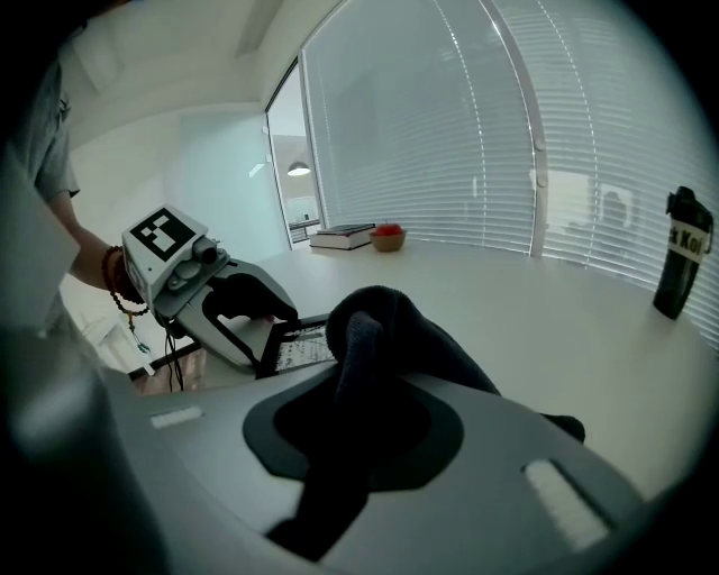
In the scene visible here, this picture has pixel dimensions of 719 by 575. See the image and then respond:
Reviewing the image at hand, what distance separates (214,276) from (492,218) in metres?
0.642

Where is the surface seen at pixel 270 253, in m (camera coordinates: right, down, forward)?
(-0.954, -0.313, 1.633)

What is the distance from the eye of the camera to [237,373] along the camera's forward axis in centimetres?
13.4

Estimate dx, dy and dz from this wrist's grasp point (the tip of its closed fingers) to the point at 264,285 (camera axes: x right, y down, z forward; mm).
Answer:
(-109, -50, 81)

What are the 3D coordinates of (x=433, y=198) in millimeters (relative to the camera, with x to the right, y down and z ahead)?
(249, -298, 533)

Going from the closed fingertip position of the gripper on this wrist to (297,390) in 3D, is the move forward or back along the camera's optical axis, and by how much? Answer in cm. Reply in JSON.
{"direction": "back", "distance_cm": 4.1}

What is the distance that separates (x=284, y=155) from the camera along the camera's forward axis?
174.5 centimetres

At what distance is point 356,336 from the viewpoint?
83mm

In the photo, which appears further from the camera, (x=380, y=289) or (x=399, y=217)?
(x=399, y=217)

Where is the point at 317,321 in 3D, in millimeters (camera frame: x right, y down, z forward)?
(-54, 47, 200)

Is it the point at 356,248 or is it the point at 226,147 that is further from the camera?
the point at 226,147

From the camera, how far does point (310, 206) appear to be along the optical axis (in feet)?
8.073

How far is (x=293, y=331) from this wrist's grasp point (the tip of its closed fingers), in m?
0.111

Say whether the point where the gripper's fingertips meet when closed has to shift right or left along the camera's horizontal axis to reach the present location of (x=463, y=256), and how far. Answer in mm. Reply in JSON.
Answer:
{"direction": "right", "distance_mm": 264}

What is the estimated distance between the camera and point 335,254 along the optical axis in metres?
0.530

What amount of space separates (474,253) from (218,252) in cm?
53.3

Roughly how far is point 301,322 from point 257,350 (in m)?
0.061

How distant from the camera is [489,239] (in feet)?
1.468

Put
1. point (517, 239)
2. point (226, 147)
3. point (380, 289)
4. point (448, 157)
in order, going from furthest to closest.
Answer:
point (226, 147) > point (448, 157) > point (517, 239) > point (380, 289)

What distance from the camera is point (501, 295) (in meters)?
0.209

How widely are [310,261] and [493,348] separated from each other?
47.7cm

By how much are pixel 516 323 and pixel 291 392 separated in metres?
0.227

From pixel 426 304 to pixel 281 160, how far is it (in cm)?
249.0

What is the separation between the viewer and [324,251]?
0.599 metres

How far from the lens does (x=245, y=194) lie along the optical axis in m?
1.337

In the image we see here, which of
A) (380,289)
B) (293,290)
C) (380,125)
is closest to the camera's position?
(380,289)
